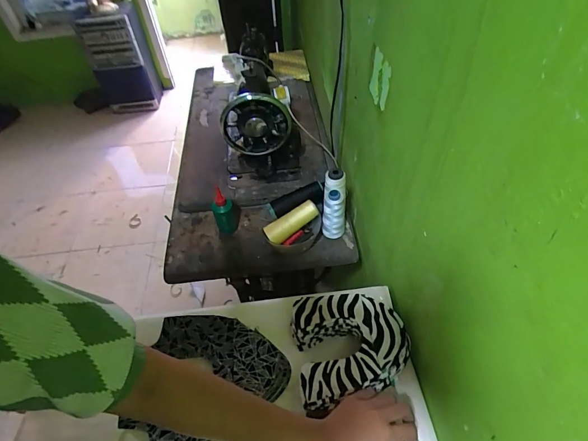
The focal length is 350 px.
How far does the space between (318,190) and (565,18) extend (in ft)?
1.705

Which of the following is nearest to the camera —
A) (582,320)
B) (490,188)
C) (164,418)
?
(582,320)

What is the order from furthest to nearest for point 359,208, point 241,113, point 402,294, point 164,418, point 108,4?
point 108,4 > point 359,208 > point 241,113 > point 402,294 > point 164,418

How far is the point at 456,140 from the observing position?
0.353 m

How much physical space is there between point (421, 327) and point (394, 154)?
0.903ft

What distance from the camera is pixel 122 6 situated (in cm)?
181.9

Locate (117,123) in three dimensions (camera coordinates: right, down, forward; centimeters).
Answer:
(-117.6, -64.7, 235.9)

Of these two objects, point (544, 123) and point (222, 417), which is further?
point (222, 417)

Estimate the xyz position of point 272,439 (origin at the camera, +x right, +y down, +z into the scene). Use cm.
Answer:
(-2.4, 24.6, 39.8)

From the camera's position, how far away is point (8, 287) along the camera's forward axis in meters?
0.233

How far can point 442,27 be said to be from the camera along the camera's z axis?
0.360 metres

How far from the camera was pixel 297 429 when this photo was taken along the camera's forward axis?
409 millimetres

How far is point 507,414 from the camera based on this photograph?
1.066 feet

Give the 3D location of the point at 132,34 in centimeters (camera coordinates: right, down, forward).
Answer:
(-88.2, -101.3, 193.3)

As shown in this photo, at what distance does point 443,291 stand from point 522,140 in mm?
216

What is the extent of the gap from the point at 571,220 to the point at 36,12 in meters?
2.675

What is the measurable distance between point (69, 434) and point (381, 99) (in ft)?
2.283

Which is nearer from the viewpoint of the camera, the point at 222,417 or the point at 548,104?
the point at 548,104

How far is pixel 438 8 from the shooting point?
1.174 ft

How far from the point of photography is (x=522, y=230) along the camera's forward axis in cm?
26.9

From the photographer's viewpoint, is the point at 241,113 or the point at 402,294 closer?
the point at 402,294

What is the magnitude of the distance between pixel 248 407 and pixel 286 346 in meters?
0.204

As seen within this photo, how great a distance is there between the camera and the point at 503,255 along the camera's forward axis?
0.983ft
